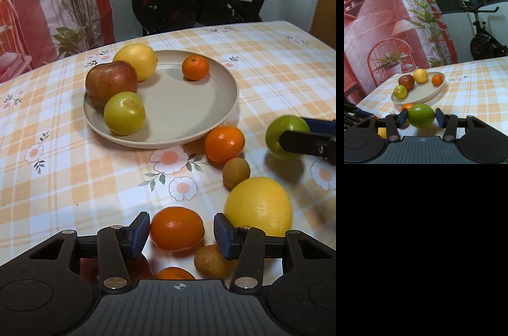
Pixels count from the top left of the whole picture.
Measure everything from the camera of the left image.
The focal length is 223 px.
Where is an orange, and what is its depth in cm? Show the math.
Location: (224, 144)
Edges: (205, 154), (243, 133)
Size in the image = √((243 − 205)² + (154 − 133)²) = 43 px
Physical size ≈ 4.3 cm
Depth = focal length × physical size / size in the image = 223 × 4.3 / 43 = 22.3 cm
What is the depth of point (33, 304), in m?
0.043
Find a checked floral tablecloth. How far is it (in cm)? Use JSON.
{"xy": [36, 172], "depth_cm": 22.8}
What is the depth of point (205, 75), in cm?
29.8
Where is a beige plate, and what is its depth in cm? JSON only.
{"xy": [185, 118], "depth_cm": 26.2}
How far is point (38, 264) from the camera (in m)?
0.061
